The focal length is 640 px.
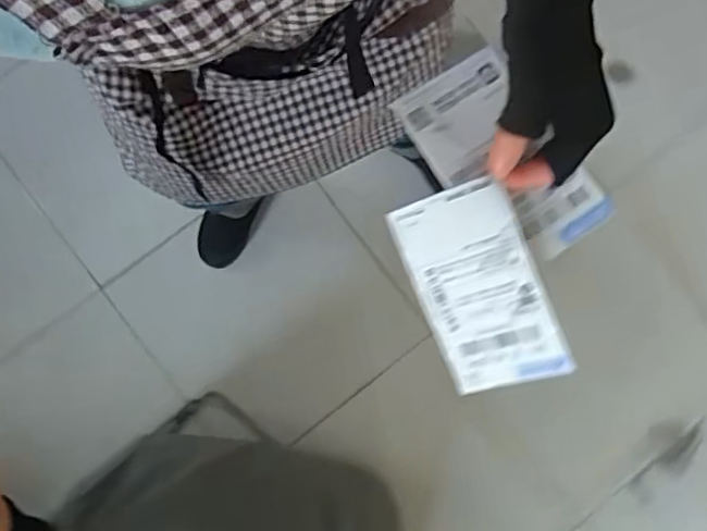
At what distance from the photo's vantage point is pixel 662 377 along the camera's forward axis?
134.9 centimetres

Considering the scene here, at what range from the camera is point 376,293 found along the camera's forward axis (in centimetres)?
134.4

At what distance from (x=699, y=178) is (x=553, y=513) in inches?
30.70

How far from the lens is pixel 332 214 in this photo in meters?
1.36

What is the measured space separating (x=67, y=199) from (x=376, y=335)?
694 mm

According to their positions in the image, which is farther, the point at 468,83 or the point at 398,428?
the point at 398,428

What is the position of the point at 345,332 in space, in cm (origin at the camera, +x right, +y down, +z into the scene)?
(-1.7, 13.9, 133.0)

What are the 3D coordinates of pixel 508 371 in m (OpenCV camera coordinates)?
(0.101, 0.069, 0.418)

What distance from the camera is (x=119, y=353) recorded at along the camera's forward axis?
1.27 metres

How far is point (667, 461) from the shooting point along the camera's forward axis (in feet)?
4.47

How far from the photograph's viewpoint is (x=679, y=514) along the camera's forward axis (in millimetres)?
1370

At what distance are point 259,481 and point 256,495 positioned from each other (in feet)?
0.12

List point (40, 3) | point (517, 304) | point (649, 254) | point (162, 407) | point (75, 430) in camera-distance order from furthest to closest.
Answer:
point (649, 254), point (162, 407), point (75, 430), point (517, 304), point (40, 3)

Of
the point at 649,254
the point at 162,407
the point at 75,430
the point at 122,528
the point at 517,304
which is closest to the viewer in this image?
the point at 517,304

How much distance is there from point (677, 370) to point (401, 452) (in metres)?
0.60

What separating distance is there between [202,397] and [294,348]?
209 mm

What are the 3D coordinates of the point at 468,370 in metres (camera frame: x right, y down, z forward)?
(0.076, 0.070, 0.426)

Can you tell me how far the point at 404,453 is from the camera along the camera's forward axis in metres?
1.29

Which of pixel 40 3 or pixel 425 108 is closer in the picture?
pixel 40 3

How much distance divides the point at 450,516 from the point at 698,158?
92.8 centimetres

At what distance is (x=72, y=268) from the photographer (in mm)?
1280

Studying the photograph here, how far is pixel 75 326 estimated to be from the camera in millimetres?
1242

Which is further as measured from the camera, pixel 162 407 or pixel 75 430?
pixel 162 407
